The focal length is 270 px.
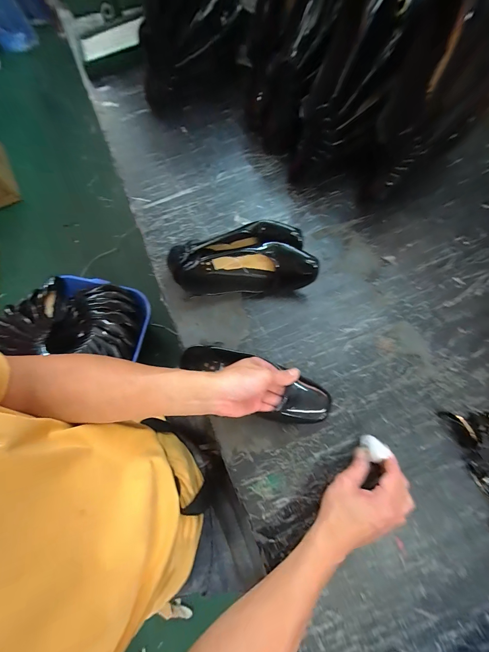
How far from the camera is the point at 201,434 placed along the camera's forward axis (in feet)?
1.916

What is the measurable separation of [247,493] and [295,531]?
0.083 metres

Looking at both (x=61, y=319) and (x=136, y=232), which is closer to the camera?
(x=61, y=319)

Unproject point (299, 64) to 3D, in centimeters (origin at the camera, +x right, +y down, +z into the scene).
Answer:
(10.2, -48.4, 48.7)

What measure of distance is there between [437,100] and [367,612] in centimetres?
72.3

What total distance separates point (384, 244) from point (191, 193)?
42.7cm

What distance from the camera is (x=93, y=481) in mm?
314

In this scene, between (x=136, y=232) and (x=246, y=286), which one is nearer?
(x=246, y=286)

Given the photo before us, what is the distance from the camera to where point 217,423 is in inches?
17.00

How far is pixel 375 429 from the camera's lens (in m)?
0.418

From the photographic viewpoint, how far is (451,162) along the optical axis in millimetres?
573

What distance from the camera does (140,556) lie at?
285 millimetres

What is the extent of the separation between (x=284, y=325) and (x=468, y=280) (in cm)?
35.6

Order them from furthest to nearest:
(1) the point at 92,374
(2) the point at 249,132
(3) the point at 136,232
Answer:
(3) the point at 136,232 > (2) the point at 249,132 > (1) the point at 92,374

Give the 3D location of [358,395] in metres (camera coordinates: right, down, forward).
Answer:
(0.187, 0.114, 0.437)

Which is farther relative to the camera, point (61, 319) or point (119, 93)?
point (61, 319)

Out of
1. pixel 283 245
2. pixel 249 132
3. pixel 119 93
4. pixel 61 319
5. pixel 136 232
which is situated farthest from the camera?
pixel 136 232

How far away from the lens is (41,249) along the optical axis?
1623 millimetres

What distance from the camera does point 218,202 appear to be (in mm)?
582

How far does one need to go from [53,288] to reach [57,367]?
1083 millimetres

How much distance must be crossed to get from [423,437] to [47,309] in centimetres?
139.5

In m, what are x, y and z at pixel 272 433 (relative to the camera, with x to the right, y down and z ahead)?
(0.046, 0.172, 0.427)

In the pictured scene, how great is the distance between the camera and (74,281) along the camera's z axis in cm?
121.1
